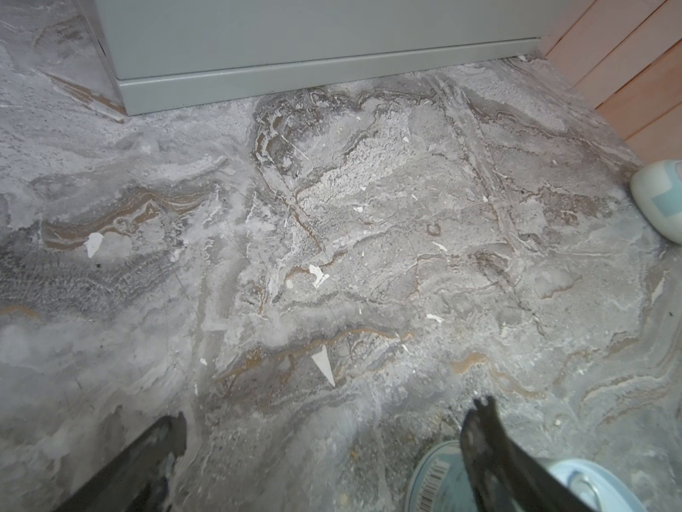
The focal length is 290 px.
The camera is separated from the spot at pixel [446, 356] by 0.187 m.
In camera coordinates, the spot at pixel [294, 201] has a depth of 0.191 m.
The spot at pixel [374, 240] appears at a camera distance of 0.202 m.
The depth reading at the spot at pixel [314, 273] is 0.175 m.
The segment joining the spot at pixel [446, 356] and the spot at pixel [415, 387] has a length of 0.031 m.
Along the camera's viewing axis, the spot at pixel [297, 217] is 0.187 m out.
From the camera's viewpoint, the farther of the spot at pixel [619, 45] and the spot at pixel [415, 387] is the spot at pixel [619, 45].
